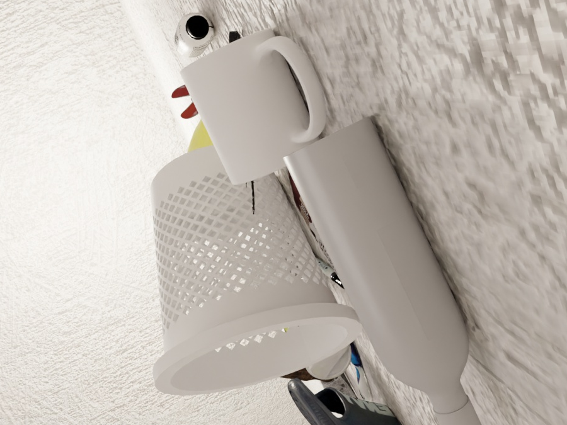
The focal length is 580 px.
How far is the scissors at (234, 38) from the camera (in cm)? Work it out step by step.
Edges: (235, 30), (252, 213)
Physical size across the line of sight ≈ 16.6 cm
Size in the image = sqrt((252 - 235)^2 + (213 - 30)^2) = 184 px
Depth = focal length * physical size / size in the image = 580 * 16.6 / 184 = 52.3 cm
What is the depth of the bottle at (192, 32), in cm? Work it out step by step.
Edges: (194, 13), (194, 57)
Physical size across the line of sight ≈ 5.0 cm
Size in the image = 57 - 13 = 44 px
Depth = focal length * physical size / size in the image = 580 * 5.0 / 44 = 65.9 cm
